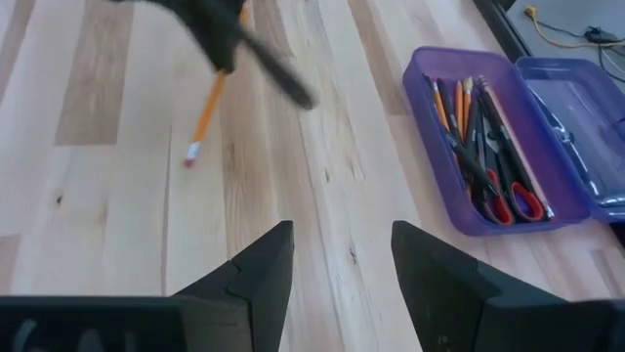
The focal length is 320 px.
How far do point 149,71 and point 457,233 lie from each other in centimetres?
33.7

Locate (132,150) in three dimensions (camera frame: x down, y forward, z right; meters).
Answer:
(-0.025, 0.270, -0.155)

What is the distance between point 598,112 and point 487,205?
262 mm

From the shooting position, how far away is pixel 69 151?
0.845ft

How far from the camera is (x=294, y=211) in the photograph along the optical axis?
27.5 centimetres

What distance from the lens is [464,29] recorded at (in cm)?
46.7

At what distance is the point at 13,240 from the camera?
0.22 meters

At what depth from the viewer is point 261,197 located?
27.4cm

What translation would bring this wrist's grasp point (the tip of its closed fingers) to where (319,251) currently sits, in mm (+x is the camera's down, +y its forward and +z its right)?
(42, 153, -6)

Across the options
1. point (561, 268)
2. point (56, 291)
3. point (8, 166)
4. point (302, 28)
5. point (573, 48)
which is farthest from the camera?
point (573, 48)

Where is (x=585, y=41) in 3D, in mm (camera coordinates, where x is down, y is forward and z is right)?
(-1036, 2380, 2049)

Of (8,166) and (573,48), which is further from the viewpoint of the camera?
(573,48)

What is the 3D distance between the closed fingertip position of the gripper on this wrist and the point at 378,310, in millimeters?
169

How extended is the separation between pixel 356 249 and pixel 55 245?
226mm

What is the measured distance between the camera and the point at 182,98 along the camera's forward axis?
12.01 inches

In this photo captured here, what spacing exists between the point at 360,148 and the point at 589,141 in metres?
0.30

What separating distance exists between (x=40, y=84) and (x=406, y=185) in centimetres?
34.9

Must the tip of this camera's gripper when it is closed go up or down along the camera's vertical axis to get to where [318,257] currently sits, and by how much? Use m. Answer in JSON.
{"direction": "down", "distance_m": 0.046}

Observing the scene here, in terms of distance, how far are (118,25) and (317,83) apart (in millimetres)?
218

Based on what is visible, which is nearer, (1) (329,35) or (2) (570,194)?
(2) (570,194)

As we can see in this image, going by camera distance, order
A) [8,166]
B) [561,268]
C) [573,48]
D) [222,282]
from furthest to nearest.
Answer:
[573,48] → [561,268] → [8,166] → [222,282]

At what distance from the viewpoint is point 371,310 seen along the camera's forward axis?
9.79 inches

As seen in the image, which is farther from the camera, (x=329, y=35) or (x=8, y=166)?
(x=329, y=35)

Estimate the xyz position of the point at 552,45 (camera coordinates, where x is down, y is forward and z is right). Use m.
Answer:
(-0.954, 2.252, 1.704)

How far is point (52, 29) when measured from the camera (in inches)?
12.25

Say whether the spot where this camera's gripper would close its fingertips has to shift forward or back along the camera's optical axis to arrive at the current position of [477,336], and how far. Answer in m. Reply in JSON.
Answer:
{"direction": "back", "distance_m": 0.048}

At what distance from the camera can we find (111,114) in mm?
281
